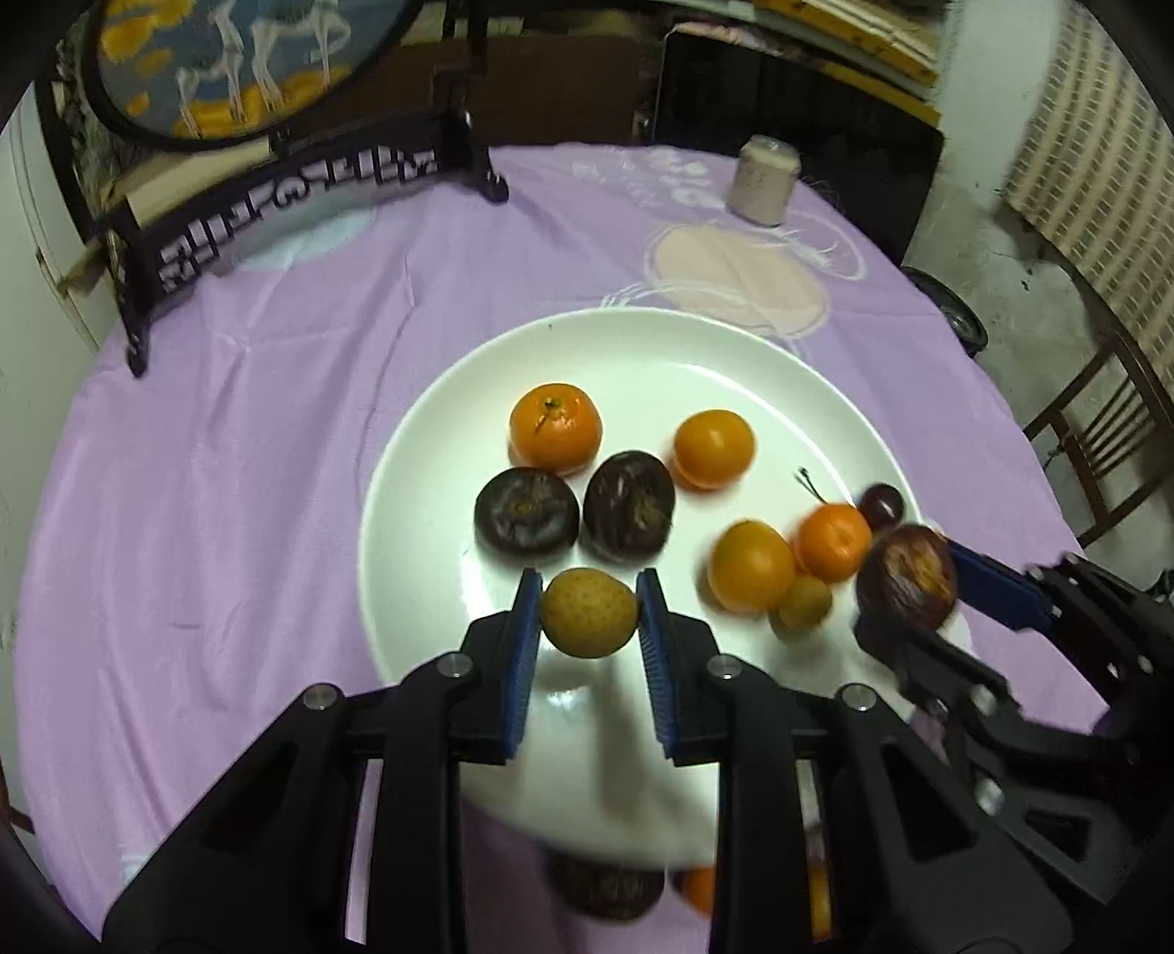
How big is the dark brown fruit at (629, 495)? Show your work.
Actual size ≈ 4.3 cm
Opposite edges: (629, 450), (629, 560)
Size in the image = 560 - 450 = 110 px
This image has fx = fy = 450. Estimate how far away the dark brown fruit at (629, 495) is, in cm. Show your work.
Distance = focal length * actual size / size in the image = 450 * 4.3 / 110 = 17.6 cm
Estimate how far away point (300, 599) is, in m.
0.164
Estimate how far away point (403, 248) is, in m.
0.317
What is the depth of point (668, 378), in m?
0.240
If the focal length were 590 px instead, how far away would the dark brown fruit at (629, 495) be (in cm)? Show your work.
Distance = focal length * actual size / size in the image = 590 * 4.3 / 110 = 23.1 cm
